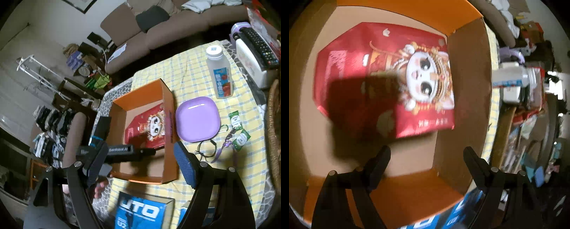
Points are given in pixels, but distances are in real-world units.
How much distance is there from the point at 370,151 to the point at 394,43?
0.15 m

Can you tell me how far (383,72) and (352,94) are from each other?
0.144 feet

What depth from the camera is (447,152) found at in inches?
7.00

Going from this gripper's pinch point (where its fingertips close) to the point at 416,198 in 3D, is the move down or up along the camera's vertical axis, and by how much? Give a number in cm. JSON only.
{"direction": "down", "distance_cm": 8.5}

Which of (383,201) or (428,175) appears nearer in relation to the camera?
(383,201)

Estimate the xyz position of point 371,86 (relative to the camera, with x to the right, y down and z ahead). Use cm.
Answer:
(-6.2, -3.5, 10.7)

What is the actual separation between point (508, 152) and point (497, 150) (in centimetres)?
8.6

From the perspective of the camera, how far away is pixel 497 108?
320 mm

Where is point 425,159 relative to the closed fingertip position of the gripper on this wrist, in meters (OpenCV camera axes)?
(-0.003, 0.041, 0.061)

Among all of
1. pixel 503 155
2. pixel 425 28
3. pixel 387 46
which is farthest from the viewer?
pixel 503 155

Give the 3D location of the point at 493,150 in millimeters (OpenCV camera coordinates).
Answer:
(250, 122, 348)

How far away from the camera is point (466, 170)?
14.1cm

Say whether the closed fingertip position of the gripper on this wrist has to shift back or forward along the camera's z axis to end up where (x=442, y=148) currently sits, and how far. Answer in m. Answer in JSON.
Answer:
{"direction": "forward", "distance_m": 0.056}

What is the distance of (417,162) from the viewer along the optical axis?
183 mm

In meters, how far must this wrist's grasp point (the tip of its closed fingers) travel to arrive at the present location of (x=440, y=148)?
0.07

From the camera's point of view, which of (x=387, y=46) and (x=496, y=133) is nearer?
(x=387, y=46)

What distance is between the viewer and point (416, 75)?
0.13 m

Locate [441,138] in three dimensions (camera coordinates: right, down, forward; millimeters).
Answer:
(24, 37, 191)

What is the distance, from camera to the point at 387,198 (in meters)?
0.12

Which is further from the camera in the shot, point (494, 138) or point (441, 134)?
point (494, 138)

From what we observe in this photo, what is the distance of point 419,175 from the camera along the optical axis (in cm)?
18.1

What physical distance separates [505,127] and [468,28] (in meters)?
0.35

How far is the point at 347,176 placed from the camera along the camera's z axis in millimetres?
60

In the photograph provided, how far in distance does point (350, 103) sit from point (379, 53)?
68 millimetres

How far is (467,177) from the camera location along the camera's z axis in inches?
5.42

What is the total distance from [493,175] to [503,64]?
445 mm

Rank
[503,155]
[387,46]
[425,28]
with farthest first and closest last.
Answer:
1. [503,155]
2. [425,28]
3. [387,46]
